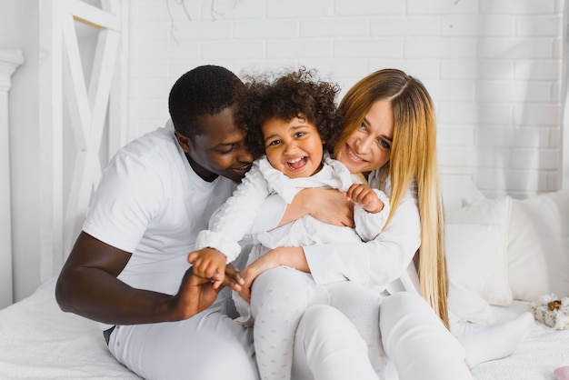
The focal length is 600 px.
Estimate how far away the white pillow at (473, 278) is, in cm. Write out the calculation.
Endpoints: (473, 224), (468, 321)
Real size ≈ 34.5 cm
Size in the image = sqrt((473 - 468)^2 + (321 - 224)^2) = 97 px
Distance from the camera = focal length * real size / size in the image = 600 * 34.5 / 97 = 213.4 cm
